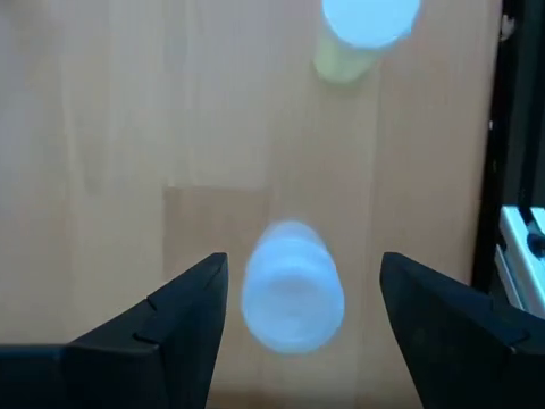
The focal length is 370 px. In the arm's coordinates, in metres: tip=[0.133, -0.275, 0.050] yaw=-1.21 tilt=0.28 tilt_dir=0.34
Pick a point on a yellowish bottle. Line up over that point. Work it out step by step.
Yellowish bottle: pixel (353, 36)
Where the gripper would land: (303, 271)
Gap right in the picture ≈ 0.012 m
Gap up in the picture ≈ 0.066 m
Picture right, in the arm's axes = (cos(yaw), sin(yaw)) = (cos(-1.21), sin(-1.21)) = (0.353, -0.936)
Picture up, in the arm's axes = (-sin(yaw), cos(yaw)) = (0.936, 0.353)
Move = gap right × picture right + gap up × picture up = 0.012 × (0.353, -0.936) + 0.066 × (0.936, 0.353) = (0.066, 0.012) m
Goal = tip + move = (0.133, -0.275) + (0.066, 0.012) = (0.199, -0.263) m
Length of the move = √(0.066² + 0.012²) = 0.067 m
Already lined up (within 0.02 m)? 0.067 ≥ 0.02, so no
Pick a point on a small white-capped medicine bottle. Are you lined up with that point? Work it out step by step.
Small white-capped medicine bottle: pixel (293, 298)
Where the gripper would land: (303, 271)
Gap right in the picture ≈ -0.004 m
Gap up in the picture ≈ -0.007 m
Picture right, in the arm's axes = (cos(yaw), sin(yaw)) = (cos(-1.21), sin(-1.21)) = (0.353, -0.936)
Picture up, in the arm's axes = (-sin(yaw), cos(yaw)) = (0.936, 0.353)
Move = gap right × picture right + gap up × picture up = -0.004 × (0.353, -0.936) + (-0.007) × (0.936, 0.353) = (-0.008, 0.001) m
Goal = tip + move = (0.133, -0.275) + (-0.008, 0.001) = (0.125, -0.274) m
Length of the move = √((-0.008)² + 0.001²) = 0.008 m
Lined up (within 0.02 m)? 0.008 < 0.02, so yes
